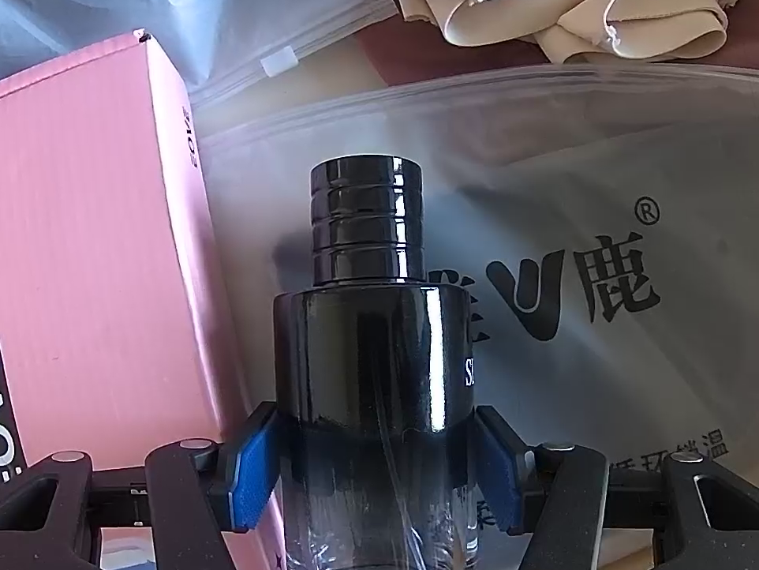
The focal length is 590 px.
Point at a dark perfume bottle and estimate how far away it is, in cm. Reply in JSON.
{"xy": [372, 349], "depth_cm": 12.0}
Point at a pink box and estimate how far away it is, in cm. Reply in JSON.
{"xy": [25, 249], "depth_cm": 13.8}
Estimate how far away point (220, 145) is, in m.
0.181
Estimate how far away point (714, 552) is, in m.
0.062
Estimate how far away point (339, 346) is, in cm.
12.1
